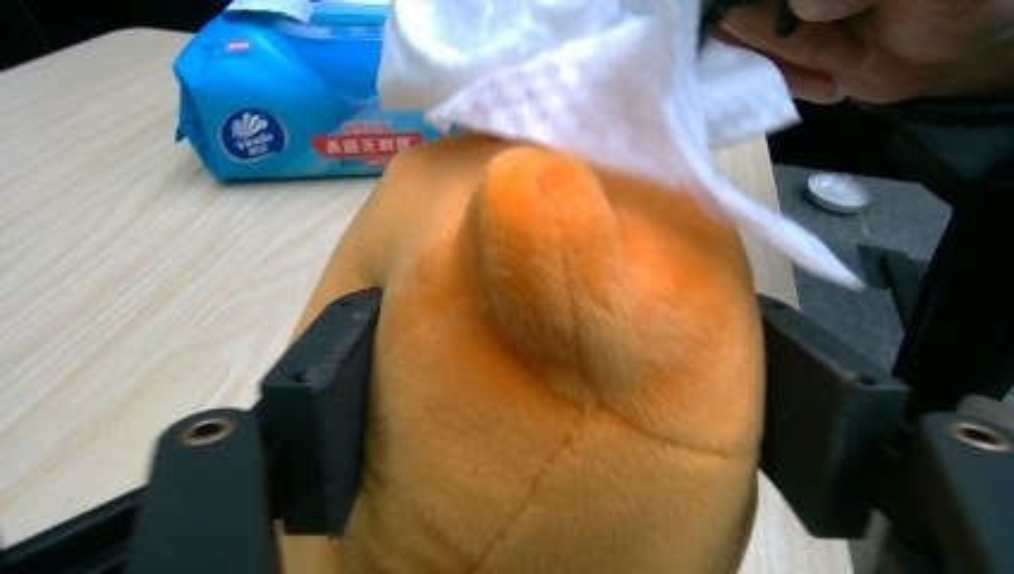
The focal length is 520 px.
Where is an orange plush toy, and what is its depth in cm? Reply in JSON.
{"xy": [567, 381], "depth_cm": 6.9}
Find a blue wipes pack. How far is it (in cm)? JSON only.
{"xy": [283, 115], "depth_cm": 28.0}
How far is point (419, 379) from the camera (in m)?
0.074
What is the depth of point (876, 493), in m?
0.069
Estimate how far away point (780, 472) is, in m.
0.080
